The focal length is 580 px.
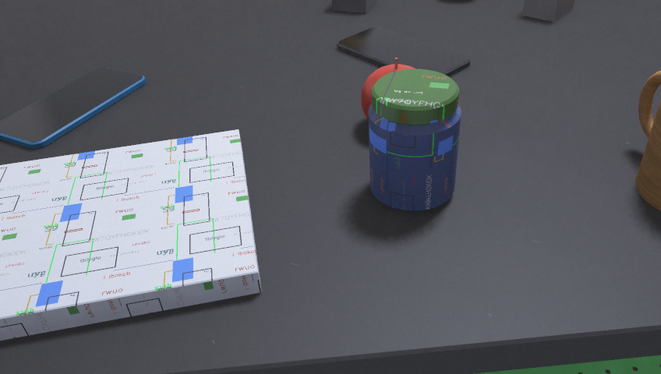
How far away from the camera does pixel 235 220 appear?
1.398ft

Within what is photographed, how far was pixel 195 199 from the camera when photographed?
45.0 cm

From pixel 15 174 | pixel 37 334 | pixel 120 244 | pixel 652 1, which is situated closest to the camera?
pixel 37 334

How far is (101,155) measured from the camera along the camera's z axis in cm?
50.9

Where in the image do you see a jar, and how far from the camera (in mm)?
(414, 139), 406 mm

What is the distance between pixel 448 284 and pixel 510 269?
0.045 m

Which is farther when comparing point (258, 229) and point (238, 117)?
point (238, 117)

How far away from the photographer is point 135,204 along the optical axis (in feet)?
1.472

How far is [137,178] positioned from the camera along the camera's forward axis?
1.564ft

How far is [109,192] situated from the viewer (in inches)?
18.23

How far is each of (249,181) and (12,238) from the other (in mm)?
186

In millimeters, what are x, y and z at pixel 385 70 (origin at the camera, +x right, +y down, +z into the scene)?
(50, -105, 523)

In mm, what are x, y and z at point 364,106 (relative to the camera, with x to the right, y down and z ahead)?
(31, -74, 531)

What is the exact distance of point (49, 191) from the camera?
47.0 cm

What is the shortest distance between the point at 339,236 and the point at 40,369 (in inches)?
8.46

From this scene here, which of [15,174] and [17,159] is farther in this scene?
[17,159]

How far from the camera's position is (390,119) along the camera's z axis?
1.340 feet

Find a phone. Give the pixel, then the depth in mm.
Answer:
(402,47), 686 mm

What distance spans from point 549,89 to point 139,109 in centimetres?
43.2
